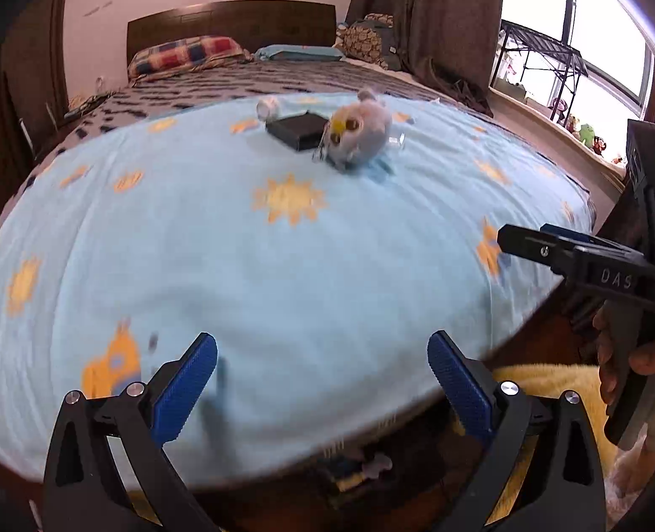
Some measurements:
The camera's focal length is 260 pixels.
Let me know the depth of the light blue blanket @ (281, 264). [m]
0.16 m
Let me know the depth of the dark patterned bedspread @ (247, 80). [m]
0.64 m
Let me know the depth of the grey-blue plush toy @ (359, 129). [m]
0.21 m
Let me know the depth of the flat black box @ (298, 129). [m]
0.27 m
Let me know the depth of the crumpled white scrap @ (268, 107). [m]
0.33 m
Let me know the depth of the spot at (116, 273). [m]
0.14 m
